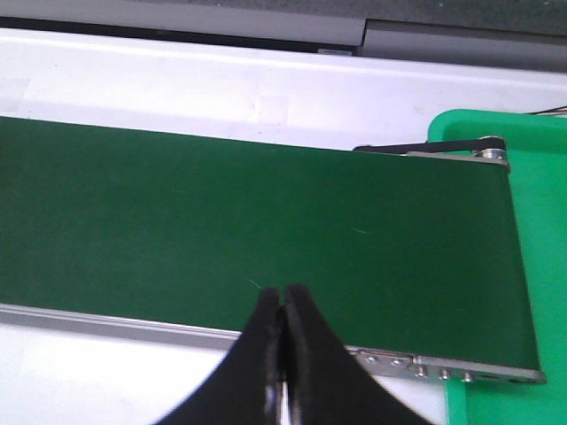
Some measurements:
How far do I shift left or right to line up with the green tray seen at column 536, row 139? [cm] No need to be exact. Right by 23 cm
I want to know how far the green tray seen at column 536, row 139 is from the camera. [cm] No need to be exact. Around 41 cm
